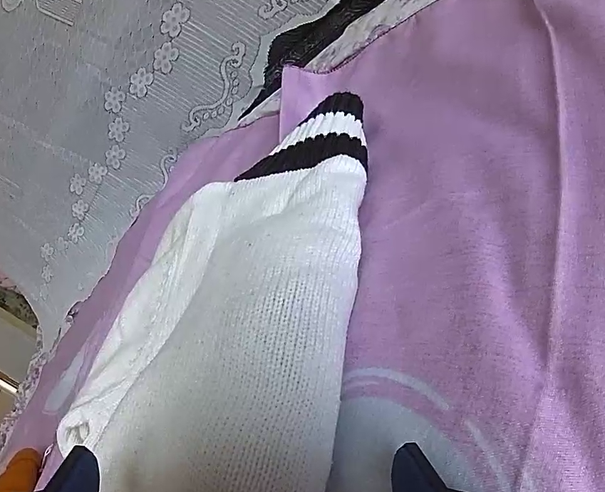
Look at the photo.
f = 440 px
At which pixel can you see the purple blanket, and how far away, in inches? Return JSON. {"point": [601, 205], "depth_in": 4.3}
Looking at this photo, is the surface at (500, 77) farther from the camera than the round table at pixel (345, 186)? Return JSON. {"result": null}
Point to a white knitted sock, then give the depth in inches. Return JSON. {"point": [244, 335], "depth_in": 6.3}
Of the surface at (18, 277) and the surface at (358, 378), which one is farther from the camera? Return JSON. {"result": "surface at (18, 277)"}
